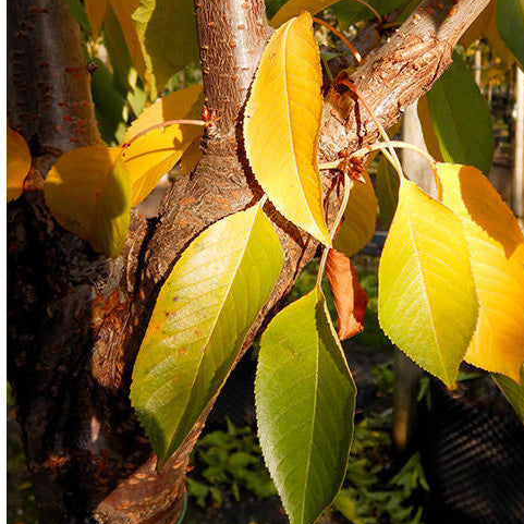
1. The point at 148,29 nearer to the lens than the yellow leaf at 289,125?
no
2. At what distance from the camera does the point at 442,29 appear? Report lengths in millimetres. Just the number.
460
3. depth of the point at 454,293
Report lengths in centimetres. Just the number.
41.1
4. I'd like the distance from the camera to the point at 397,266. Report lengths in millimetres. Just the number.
418
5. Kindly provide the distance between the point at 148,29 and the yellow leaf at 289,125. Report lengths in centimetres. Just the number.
17.2
